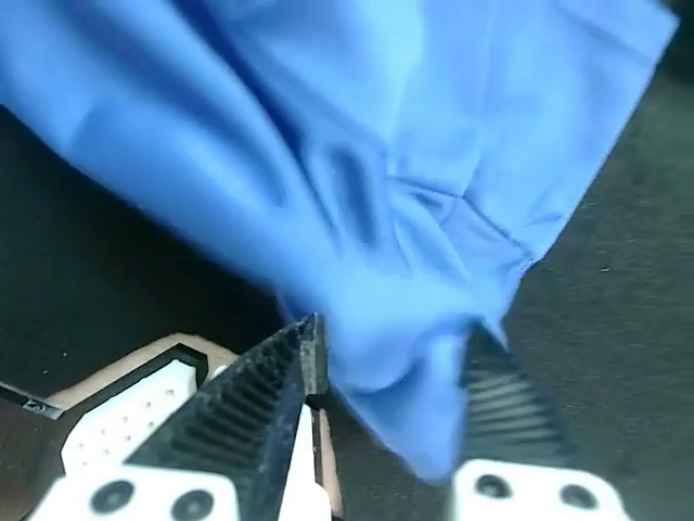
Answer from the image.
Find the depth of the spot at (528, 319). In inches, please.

8.7 in.

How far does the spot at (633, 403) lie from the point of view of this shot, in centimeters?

23.8 cm.

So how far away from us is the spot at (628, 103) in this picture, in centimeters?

20.1 cm.

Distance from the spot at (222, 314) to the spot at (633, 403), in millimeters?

199 mm.

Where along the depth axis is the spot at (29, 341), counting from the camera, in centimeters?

19.8 cm.

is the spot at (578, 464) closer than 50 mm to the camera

No.

